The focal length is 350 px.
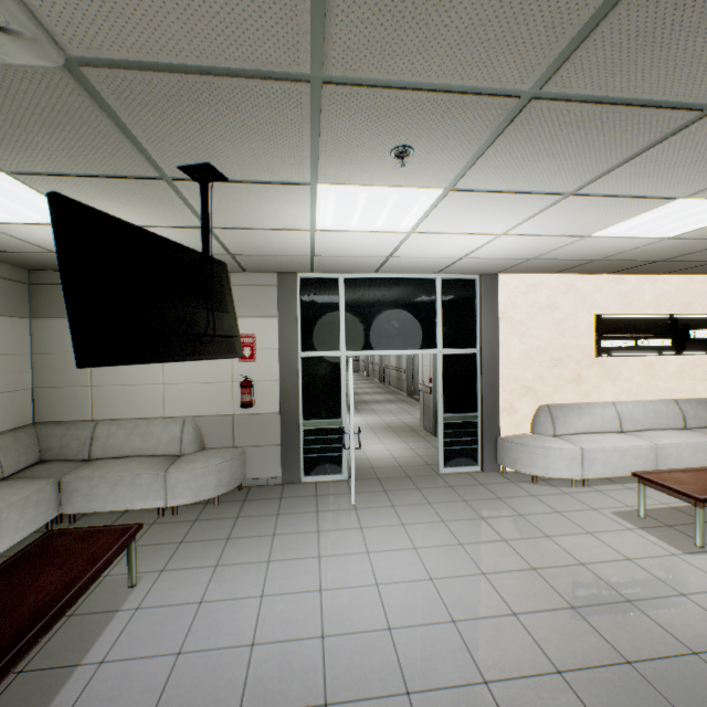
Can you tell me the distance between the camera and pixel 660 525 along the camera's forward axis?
408 cm

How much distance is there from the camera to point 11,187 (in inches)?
98.4

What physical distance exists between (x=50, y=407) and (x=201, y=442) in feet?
7.25

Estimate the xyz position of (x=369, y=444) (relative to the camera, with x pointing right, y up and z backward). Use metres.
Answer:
(0.35, -1.98, -7.66)

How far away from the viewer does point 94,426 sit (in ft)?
16.6

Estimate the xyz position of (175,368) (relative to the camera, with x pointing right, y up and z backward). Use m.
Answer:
(-2.69, -0.22, -5.33)

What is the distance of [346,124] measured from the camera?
1859 mm

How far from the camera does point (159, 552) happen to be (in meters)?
3.70

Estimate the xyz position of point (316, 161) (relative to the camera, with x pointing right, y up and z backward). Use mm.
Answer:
(-236, 1222, -2254)

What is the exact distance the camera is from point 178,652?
248 cm

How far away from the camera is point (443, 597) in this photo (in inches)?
117

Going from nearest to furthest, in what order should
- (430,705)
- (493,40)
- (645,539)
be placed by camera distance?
(493,40)
(430,705)
(645,539)

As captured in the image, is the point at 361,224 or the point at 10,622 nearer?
the point at 10,622

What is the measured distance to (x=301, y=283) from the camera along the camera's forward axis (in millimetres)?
5570

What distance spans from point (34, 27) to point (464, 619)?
4061mm

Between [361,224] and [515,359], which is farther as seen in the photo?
[515,359]

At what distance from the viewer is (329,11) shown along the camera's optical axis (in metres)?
1.23

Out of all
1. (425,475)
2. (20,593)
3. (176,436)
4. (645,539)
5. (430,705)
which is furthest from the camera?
(425,475)

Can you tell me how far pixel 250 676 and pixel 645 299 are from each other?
25.1 ft

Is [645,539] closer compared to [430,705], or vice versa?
[430,705]

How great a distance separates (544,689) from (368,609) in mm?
1254

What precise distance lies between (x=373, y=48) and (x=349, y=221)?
1.91m

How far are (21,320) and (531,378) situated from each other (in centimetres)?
775
